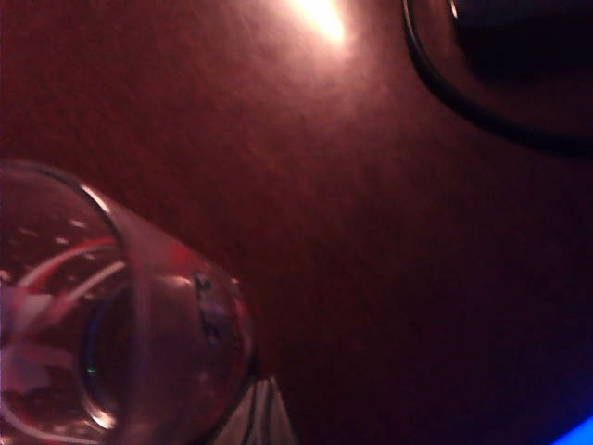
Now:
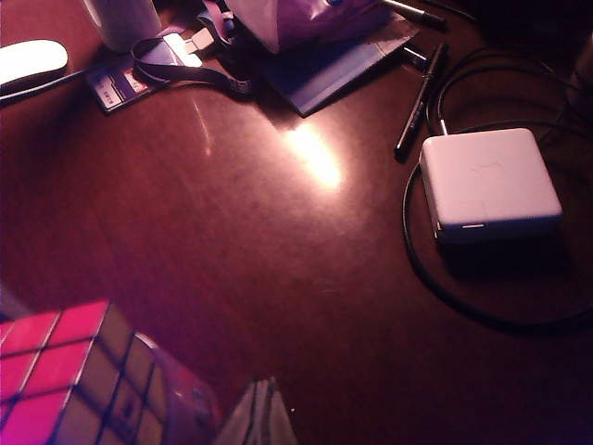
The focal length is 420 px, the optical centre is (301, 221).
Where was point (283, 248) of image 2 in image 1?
[225, 60]
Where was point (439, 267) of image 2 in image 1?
[457, 64]
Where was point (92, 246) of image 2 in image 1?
out of view
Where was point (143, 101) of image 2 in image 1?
out of view
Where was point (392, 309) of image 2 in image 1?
[383, 132]
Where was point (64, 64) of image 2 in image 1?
out of view
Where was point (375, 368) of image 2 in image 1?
[356, 215]
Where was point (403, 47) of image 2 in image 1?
out of view
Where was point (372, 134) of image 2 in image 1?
out of view
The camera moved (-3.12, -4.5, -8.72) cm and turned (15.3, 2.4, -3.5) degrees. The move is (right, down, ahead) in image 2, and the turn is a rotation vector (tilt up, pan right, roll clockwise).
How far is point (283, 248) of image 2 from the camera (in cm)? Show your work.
In image 1: (225, 60)
Lens distortion: small
With the camera's turn undone = (225, 60) rotated by (-15.3, -2.4, 3.5) degrees = (218, 174)
Parallax in y = 174 - 248 = -74 px
Pixels from centre = 174 - 221 = -47 px
Depth = (focal length · move down - pixels from centre · move ahead) / parallax = (420 · (-4.5) - (-47) · (-8.72)) / (-74) = (-1890 - 409.84) / (-74) = -2299.84 / (-74) = 31.1 cm
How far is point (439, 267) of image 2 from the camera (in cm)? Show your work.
In image 1: (457, 64)
Lens distortion: small
With the camera's turn undone = (457, 64) rotated by (-15.3, -2.4, 3.5) degrees = (434, 192)
Parallax in y = 192 - 267 = -75 px
Pixels from centre = 192 - 221 = -29 px
Depth = (focal length · move down - pixels from centre · move ahead) / parallax = (420 · (-4.5) - (-29) · (-8.72)) / (-75) = (-1890 - 252.88) / (-75) = -2142.88 / (-75) = 28.6 cm
